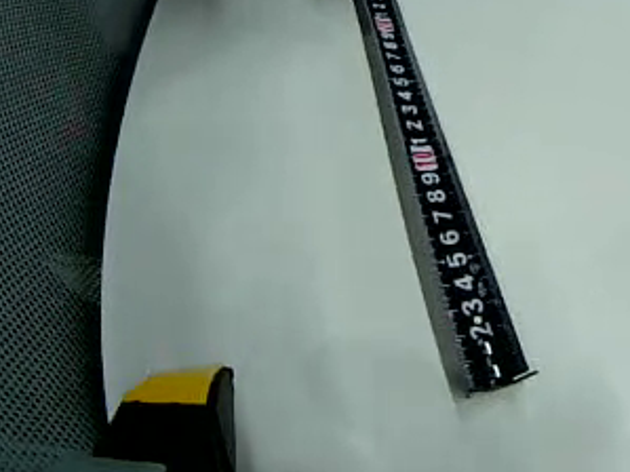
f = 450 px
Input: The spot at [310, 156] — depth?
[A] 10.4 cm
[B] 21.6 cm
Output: B
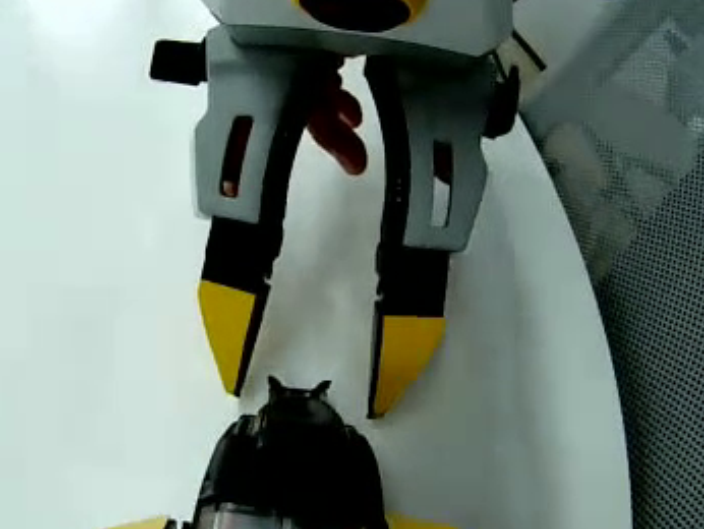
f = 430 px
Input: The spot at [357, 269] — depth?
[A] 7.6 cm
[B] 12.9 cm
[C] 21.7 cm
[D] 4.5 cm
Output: C
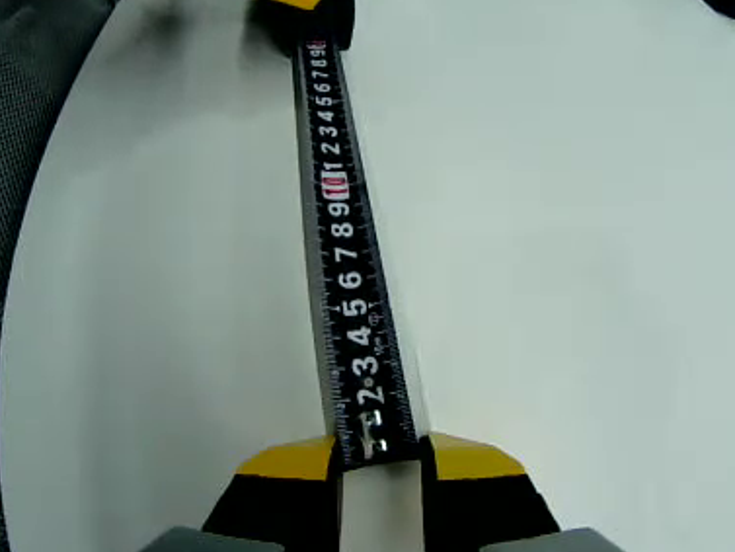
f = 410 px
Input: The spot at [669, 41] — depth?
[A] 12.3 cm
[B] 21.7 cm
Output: B
